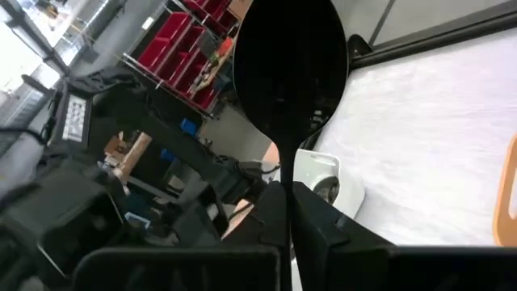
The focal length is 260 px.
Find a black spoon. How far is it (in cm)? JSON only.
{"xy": [292, 55], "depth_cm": 10.8}
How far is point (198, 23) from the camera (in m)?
4.064
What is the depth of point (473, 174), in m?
0.309
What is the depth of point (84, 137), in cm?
32.1
